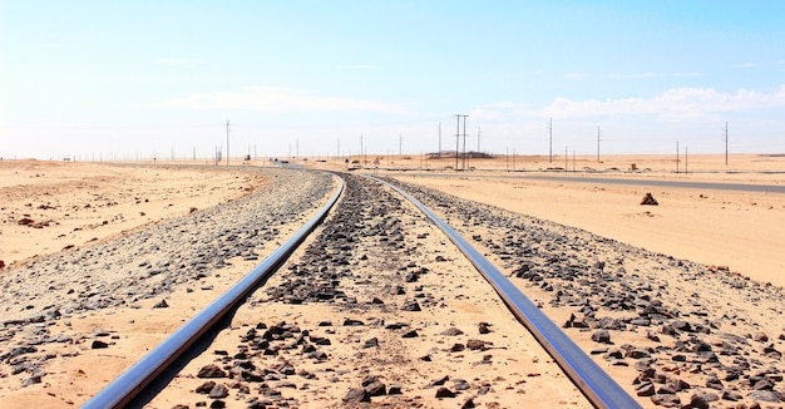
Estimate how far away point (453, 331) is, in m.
6.641
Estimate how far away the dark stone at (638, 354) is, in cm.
584.0
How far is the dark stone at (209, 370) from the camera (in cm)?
523.4
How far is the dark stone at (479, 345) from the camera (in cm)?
609.8
